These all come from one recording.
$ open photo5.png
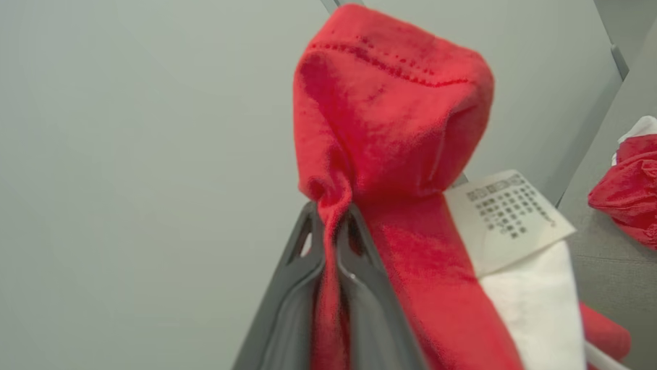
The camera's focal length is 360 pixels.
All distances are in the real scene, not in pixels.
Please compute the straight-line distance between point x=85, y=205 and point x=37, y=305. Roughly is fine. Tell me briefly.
Point x=85, y=205 and point x=37, y=305 are 12 centimeters apart.
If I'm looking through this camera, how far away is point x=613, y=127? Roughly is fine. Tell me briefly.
Point x=613, y=127 sits 62 centimeters from the camera.
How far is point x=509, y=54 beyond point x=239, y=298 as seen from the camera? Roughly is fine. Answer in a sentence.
Along the optical axis, point x=509, y=54 is offset behind point x=239, y=298 by 35 centimeters.
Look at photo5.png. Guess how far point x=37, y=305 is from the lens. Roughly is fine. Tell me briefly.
The camera depth at point x=37, y=305 is 36 centimeters.
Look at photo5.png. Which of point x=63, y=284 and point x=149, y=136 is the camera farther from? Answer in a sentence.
Measured from the camera, the farther of point x=63, y=284 and point x=149, y=136 is point x=149, y=136.
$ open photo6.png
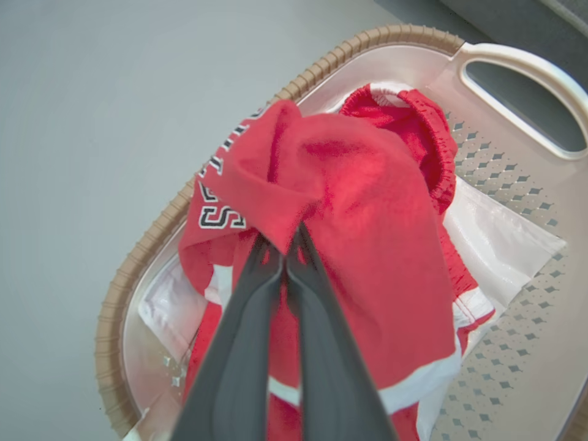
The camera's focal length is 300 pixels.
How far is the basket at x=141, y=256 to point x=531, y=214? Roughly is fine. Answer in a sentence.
distance from the basket at x=141, y=256 to point x=531, y=214 is roughly 26 centimeters
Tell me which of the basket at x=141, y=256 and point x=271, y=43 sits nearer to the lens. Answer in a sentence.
Of the basket at x=141, y=256 and point x=271, y=43, the shallower in depth is the basket at x=141, y=256.
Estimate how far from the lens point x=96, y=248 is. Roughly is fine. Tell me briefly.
Point x=96, y=248 is at a depth of 26 centimeters.
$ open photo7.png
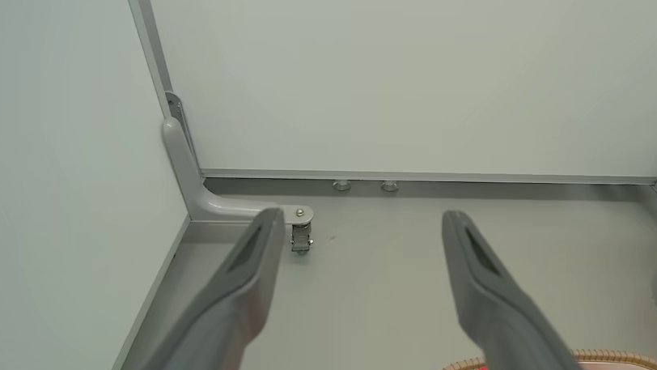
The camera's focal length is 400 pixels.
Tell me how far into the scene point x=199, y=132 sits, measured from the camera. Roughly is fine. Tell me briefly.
In camera coordinates, point x=199, y=132 has a depth of 68 centimeters.
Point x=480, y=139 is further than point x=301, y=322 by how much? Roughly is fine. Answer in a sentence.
Point x=480, y=139 sits deeper in the scene than point x=301, y=322, by 12 centimeters.
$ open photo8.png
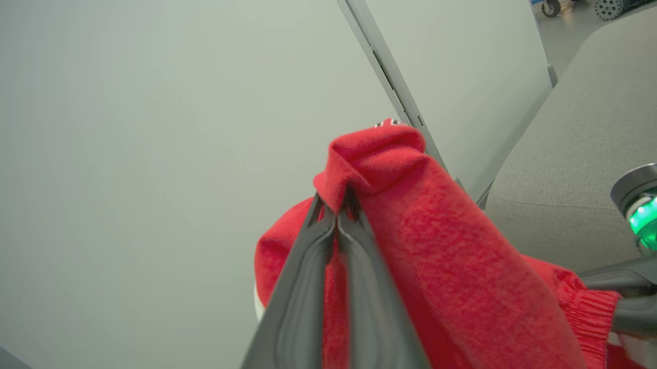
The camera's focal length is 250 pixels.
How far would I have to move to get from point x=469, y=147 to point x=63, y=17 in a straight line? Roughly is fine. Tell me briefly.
Between point x=469, y=147 and point x=63, y=17, the distance is 99 centimeters.
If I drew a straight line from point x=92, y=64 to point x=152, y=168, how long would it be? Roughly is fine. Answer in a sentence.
Taking depth into account, point x=92, y=64 and point x=152, y=168 are 17 centimeters apart.
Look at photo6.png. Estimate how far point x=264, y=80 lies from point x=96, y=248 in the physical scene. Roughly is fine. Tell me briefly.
Straight-line distance, point x=96, y=248 to point x=264, y=80: 25 centimeters.
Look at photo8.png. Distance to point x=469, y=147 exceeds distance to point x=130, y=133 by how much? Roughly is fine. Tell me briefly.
Relative to point x=130, y=133, point x=469, y=147 is further back by 46 centimeters.
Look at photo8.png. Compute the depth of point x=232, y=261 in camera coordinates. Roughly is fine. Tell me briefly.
The depth of point x=232, y=261 is 48 centimeters.
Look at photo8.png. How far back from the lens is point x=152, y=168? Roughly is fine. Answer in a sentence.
From where the picture was taken, point x=152, y=168 is about 40 centimeters away.
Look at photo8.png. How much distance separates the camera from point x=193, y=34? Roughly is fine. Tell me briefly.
The camera's distance to point x=193, y=34 comes out to 42 centimeters.
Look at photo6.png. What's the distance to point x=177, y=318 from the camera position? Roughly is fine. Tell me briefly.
The image puts point x=177, y=318 at a depth of 17 centimeters.
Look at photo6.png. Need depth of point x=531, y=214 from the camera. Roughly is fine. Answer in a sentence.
The estimated depth of point x=531, y=214 from the camera is 22 centimeters.
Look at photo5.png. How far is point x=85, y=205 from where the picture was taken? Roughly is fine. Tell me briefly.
Point x=85, y=205 lies at roughly 39 centimeters from the camera.
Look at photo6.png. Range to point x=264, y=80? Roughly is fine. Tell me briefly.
The distance from the camera to point x=264, y=80 is 33 centimeters.
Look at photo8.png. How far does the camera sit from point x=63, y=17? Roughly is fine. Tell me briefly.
The depth of point x=63, y=17 is 33 centimeters.
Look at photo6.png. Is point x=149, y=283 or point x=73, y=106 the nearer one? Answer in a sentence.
Comparing how far point x=149, y=283 and point x=73, y=106 are from the camera, the nearer is point x=149, y=283.
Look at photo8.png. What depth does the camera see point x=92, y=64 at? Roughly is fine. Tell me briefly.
The range from the camera to point x=92, y=64 is 35 centimeters.
